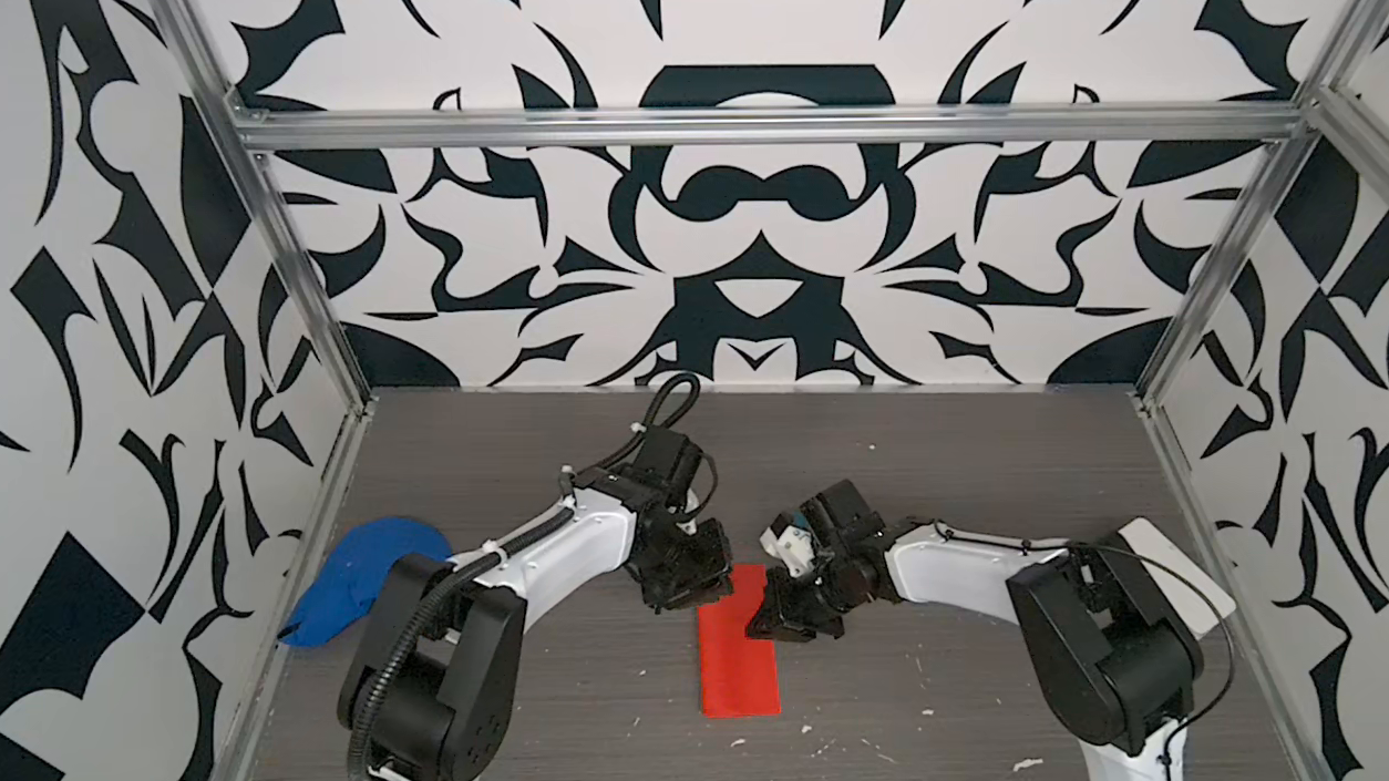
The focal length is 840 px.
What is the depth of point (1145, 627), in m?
0.583
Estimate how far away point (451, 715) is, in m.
0.513
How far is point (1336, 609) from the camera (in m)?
0.925
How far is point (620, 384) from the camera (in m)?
1.284
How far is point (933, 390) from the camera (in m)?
1.274
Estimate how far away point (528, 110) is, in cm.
95.9
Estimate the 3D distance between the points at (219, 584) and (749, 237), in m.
0.763
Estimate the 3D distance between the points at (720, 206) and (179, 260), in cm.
61.0
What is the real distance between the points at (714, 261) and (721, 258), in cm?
1.0
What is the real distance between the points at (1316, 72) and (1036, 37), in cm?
31.7
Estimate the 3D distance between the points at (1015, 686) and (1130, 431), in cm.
77.4
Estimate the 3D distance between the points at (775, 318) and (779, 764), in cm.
60.6
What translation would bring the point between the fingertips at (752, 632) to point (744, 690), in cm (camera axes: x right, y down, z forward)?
-1.0, 5.8, -4.4
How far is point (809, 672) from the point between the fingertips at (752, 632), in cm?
8.1
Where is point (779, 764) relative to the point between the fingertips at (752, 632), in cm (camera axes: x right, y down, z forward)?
2.5, 12.4, -9.3
